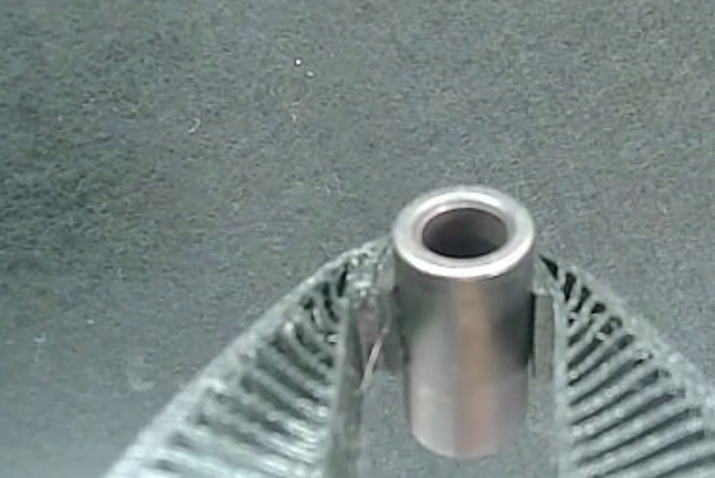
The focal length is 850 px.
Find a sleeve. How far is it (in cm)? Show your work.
Location: (463, 356)
Edge pixels: (455, 456), (465, 188)
Span in pixels = sqrt((465 - 455)**2 + (456 - 188)**2) = 268 px
True span ~ 4.1 cm
Distance = focal length * true span / span in pixels = 850 * 4.1 / 268 = 13.0 cm
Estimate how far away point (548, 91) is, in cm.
24.5
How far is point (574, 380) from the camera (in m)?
0.10
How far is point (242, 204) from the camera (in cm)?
21.5
